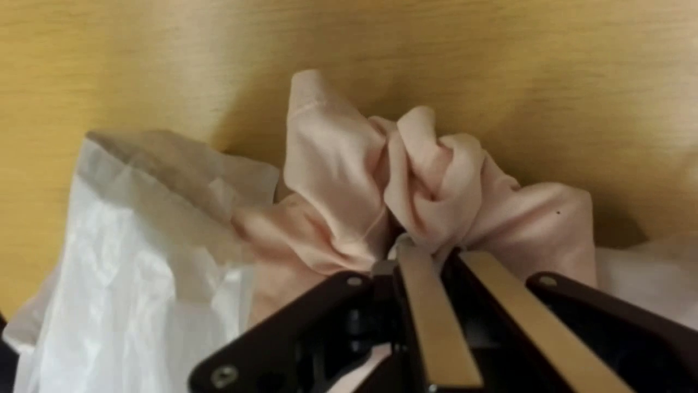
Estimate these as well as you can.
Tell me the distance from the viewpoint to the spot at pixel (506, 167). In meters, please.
Approx. 0.207 m
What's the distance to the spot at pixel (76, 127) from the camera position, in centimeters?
Approx. 28.2 cm
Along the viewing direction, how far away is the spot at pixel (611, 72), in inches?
Approx. 6.9 in
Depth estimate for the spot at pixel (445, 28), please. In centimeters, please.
Approx. 18.7 cm
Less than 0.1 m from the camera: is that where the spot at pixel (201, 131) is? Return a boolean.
False
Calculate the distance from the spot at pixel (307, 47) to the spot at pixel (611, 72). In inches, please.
Approx. 5.6 in
